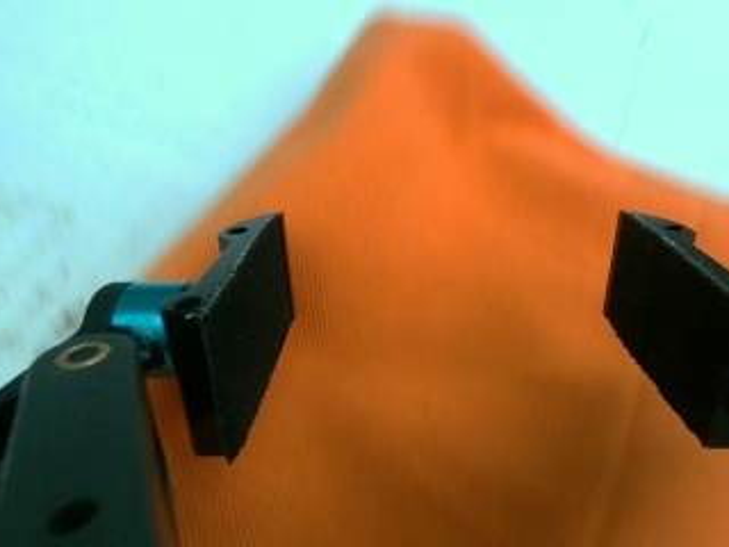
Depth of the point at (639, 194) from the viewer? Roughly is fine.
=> 0.14 metres
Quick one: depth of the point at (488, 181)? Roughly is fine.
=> 0.13 metres
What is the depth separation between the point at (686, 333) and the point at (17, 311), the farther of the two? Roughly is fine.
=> 0.05 metres
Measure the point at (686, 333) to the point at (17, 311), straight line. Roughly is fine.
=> 0.15 metres
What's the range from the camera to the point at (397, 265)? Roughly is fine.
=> 0.12 metres
